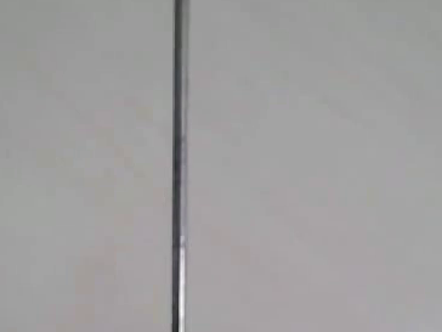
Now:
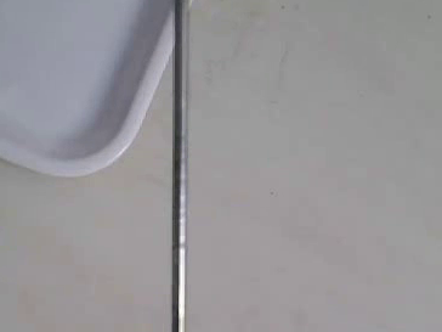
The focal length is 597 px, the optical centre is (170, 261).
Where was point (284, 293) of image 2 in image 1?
[236, 64]
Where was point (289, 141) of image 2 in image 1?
out of view
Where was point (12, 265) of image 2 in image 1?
[4, 13]
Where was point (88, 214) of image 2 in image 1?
out of view
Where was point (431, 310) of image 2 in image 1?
[358, 92]
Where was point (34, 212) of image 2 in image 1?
out of view
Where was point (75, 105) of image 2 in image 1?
out of view
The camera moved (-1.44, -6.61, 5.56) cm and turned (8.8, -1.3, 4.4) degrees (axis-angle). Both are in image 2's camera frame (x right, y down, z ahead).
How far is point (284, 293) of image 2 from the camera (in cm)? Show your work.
Match in image 1: (236, 64)
Lens distortion: small
Without the rotation = (236, 64) rotated by (-8.8, 1.3, -4.4) degrees = (236, 156)
Shift in y = 156 - 293 = -137 px
Pixels from centre = 156 - 261 = -105 px
Depth = (focal length * move down - pixels from centre * move ahead) / shift = (597 * (-6.61) - (-105) * 5.56) / (-137) = (-3946.17 - (-583.8)) / (-137) = -3362.37 / (-137) = 24.5 cm
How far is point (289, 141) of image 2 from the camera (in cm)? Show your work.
Match in image 1: out of view, so can't triangulate
Depth: about 25.6 cm
